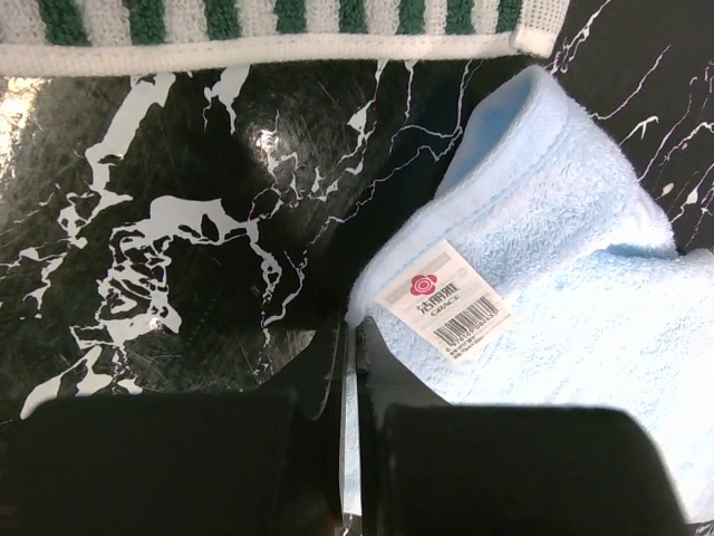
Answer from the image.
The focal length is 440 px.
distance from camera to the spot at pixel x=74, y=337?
0.120 m
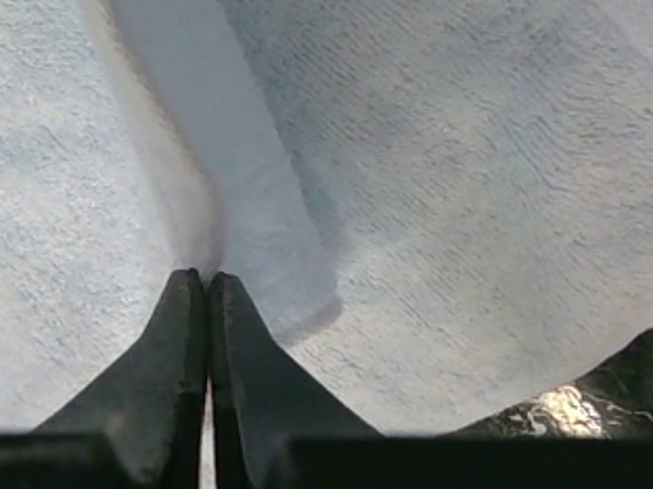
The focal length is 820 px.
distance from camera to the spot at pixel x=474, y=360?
0.216 m
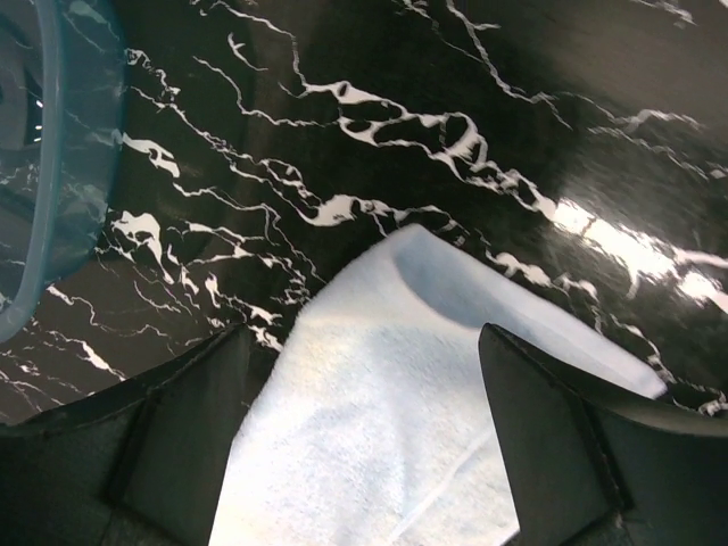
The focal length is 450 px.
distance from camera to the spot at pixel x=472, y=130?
0.219 m
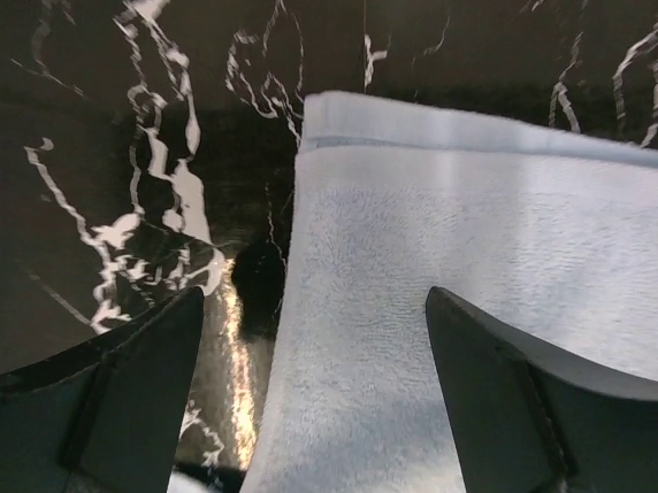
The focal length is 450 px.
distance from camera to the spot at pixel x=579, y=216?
0.150 m
